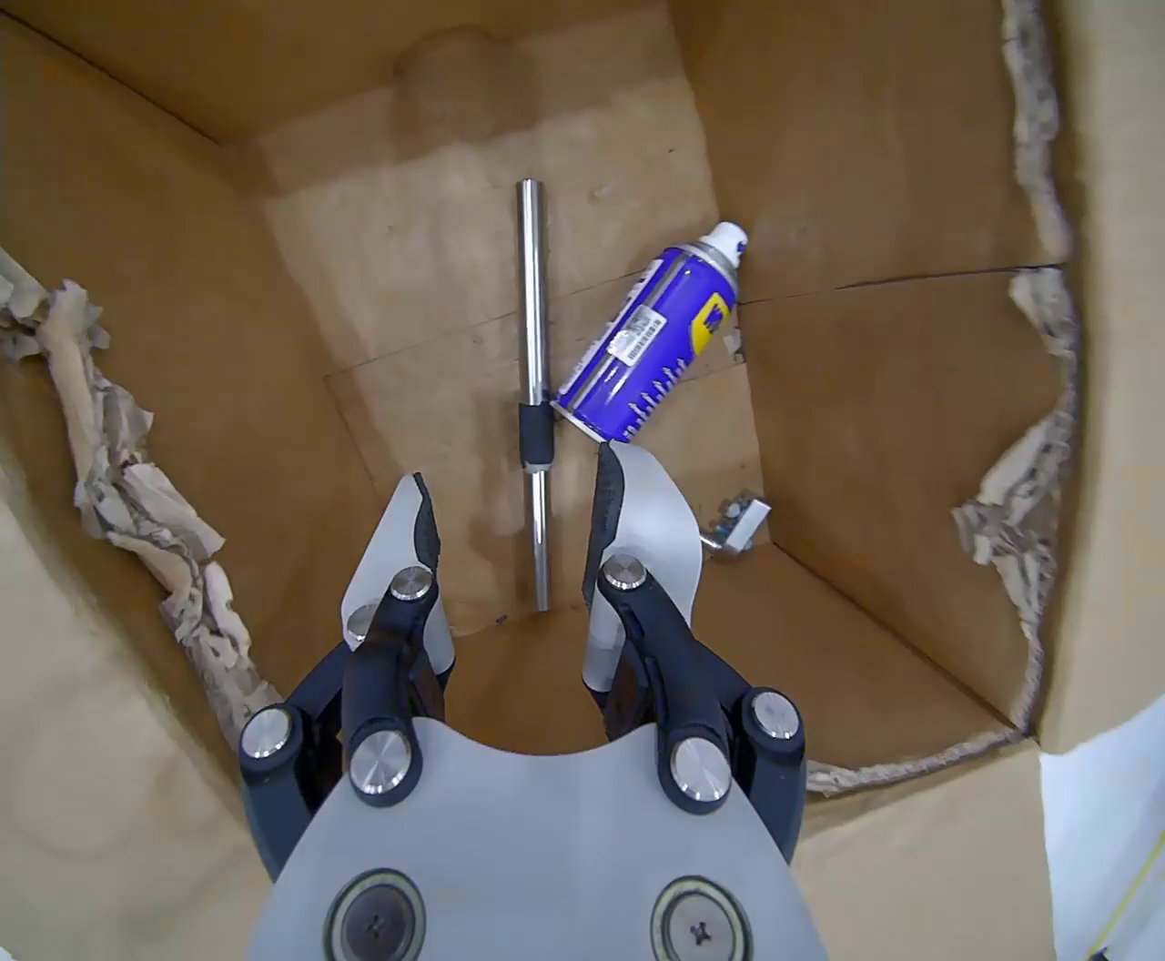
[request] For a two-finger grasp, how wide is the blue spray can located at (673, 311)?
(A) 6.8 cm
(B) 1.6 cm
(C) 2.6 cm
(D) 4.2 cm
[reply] D
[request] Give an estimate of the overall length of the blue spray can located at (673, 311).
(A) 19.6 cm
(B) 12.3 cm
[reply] B
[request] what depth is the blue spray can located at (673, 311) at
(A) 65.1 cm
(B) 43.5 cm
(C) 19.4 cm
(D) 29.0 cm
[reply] C
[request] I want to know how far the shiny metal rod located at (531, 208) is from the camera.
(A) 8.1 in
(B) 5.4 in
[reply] A
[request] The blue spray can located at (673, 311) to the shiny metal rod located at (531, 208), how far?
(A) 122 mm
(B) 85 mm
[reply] B
